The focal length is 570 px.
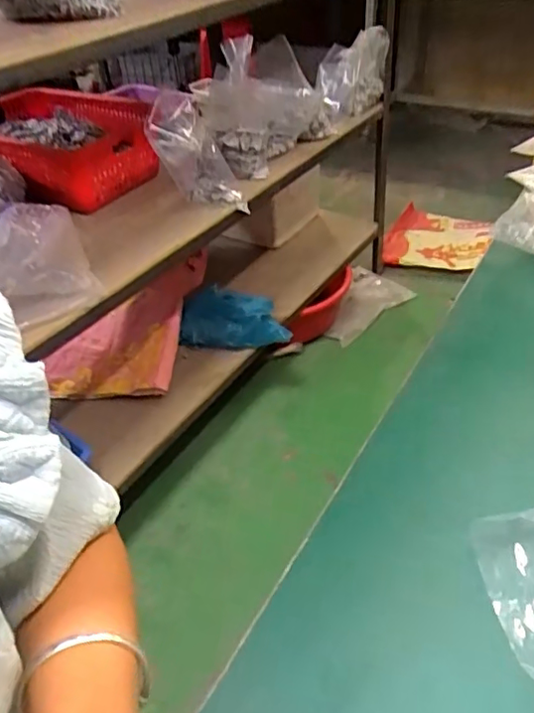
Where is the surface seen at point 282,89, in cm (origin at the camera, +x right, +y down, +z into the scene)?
(3.3, -56.9, 122.1)

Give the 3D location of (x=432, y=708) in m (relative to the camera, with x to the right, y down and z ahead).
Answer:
(0.102, 0.216, 0.351)

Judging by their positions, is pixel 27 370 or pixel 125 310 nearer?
pixel 27 370

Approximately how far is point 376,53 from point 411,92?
142.5 cm

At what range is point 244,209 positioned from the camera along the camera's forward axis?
1.193 m

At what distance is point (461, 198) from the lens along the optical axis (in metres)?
2.323

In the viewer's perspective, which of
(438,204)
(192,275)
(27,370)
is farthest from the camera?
(438,204)

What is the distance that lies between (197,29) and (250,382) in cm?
174.3

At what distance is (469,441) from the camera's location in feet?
1.686

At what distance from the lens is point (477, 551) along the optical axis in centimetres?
41.8

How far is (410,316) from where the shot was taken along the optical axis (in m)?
1.735

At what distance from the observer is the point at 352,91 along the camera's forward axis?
1365mm

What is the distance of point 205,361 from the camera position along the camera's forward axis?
1.392 metres

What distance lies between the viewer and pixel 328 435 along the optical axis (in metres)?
1.506

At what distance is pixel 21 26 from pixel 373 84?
0.857 metres

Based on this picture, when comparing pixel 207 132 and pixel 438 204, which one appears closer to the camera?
pixel 207 132

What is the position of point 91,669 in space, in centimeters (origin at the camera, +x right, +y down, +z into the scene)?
(-8.3, 14.8, 27.1)

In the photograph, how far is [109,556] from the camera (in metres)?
0.350

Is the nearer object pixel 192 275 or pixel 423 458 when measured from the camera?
pixel 423 458

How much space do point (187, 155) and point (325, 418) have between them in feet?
2.582

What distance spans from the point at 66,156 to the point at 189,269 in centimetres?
57.2

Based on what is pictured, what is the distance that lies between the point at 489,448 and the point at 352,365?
3.778 ft

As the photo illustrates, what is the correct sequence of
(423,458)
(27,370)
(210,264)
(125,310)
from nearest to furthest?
1. (27,370)
2. (423,458)
3. (125,310)
4. (210,264)
